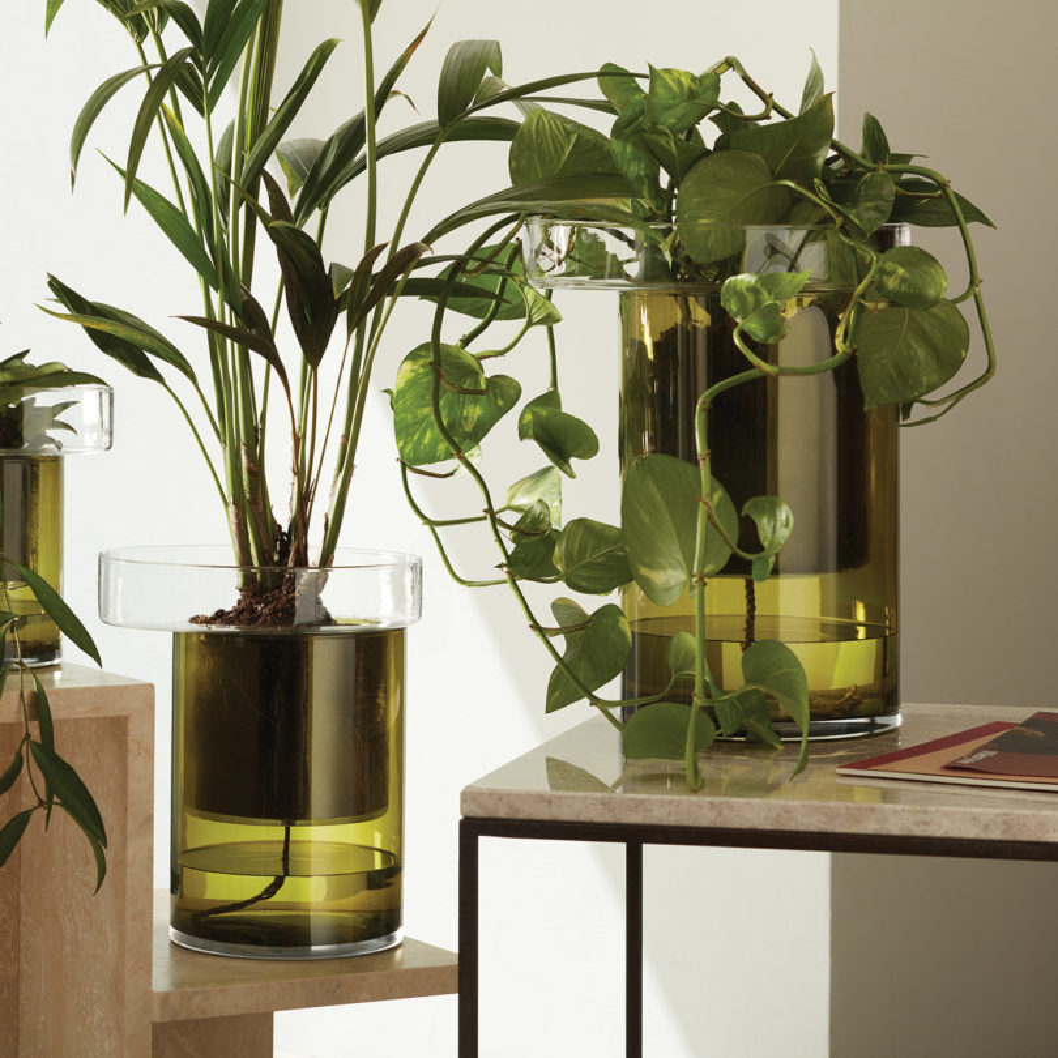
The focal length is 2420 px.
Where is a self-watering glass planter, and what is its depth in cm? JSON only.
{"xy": [758, 459], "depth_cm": 143.3}
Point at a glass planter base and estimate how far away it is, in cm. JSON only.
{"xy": [286, 950], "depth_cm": 174.6}
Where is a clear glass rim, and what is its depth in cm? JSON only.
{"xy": [674, 224], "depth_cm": 138.9}
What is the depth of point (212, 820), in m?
1.724
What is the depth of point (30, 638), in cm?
190.5
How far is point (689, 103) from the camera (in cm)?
136.6
